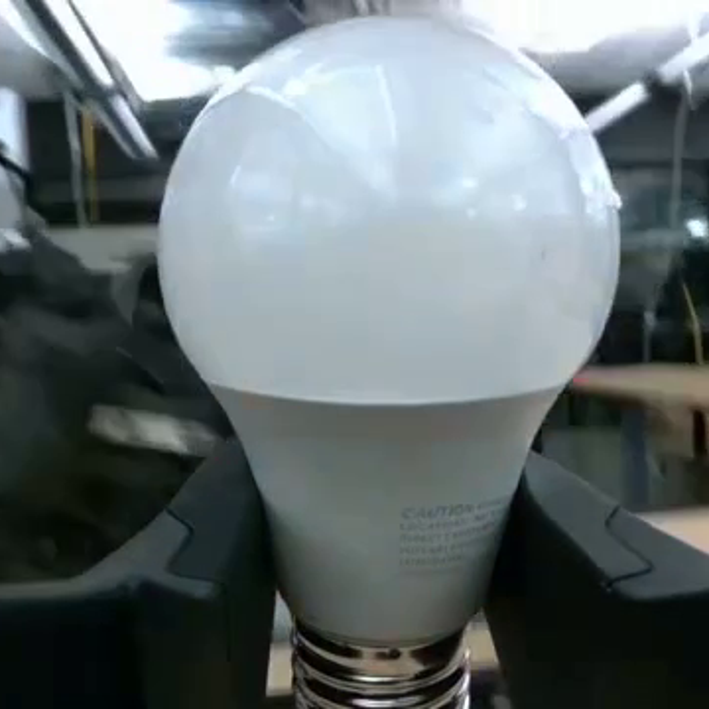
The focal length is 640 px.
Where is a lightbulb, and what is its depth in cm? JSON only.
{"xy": [386, 249], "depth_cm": 6.6}
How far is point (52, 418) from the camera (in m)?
0.20
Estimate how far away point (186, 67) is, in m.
3.71
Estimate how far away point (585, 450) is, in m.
3.67
